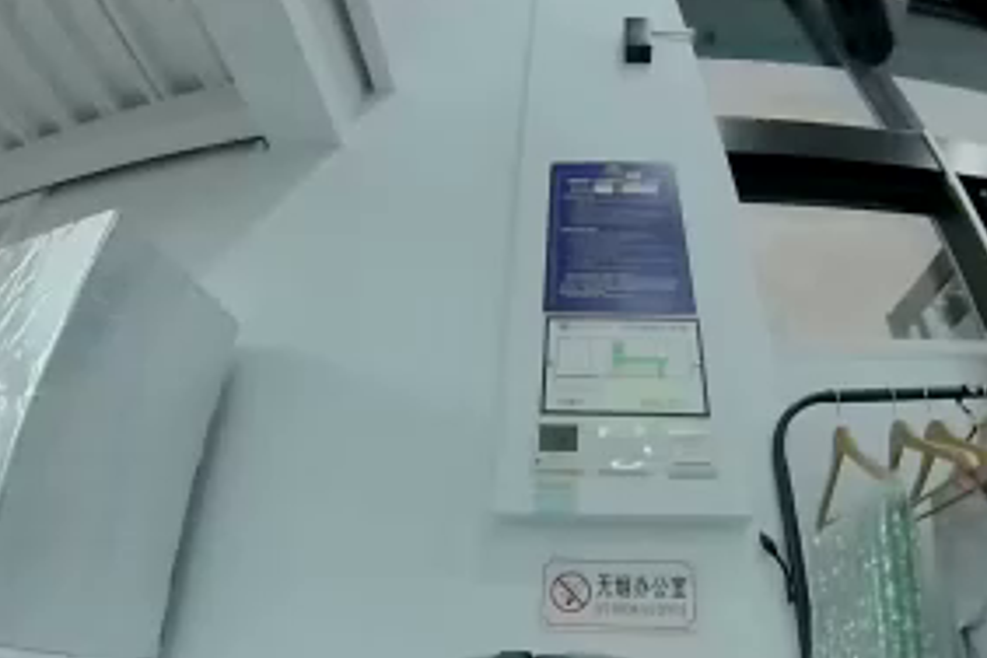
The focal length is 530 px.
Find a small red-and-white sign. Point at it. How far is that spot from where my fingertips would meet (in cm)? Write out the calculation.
Where the fingertips would meet: pixel (566, 643), depth ~ 11.0 cm
Small red-and-white sign: pixel (614, 593), depth ~ 83.3 cm
Forward = object depth - fingertip depth = 83.3 - 11.0 = 72.3 cm
Right of the fingertips ~ 13.0 cm
Down from the fingertips ~ 26.4 cm
Distance = sqrt(forward**2 + right**2 + down**2) = sqrt(72.3**2 + 13.0**2 + 26.4**2) = 78.1 cm
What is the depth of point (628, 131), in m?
1.30
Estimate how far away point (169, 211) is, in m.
1.37
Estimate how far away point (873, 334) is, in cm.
141.9
